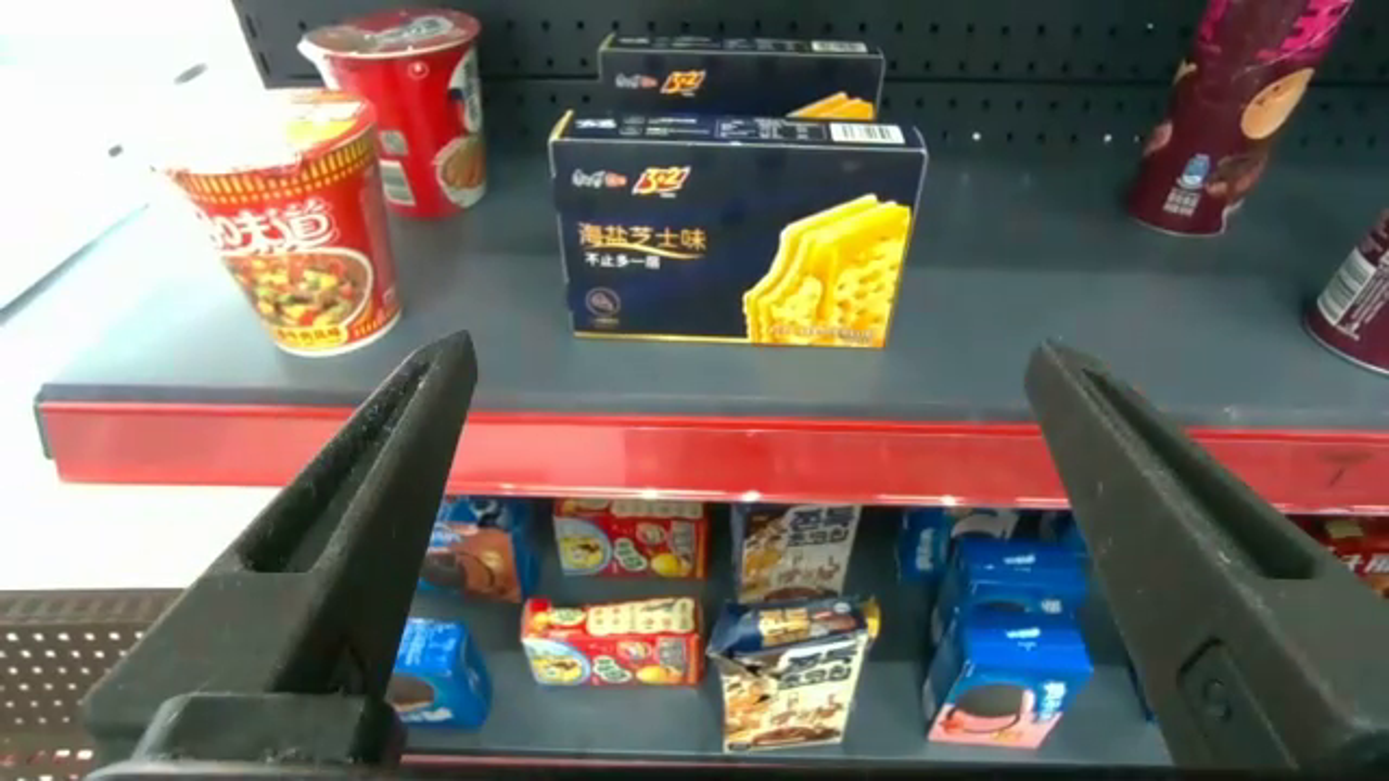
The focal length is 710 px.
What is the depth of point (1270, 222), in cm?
45.9
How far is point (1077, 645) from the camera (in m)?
0.53
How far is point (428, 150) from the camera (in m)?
0.41
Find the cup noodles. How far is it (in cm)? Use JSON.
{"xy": [283, 220], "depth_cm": 28.9}
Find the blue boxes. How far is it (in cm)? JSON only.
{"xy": [738, 228], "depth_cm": 30.7}
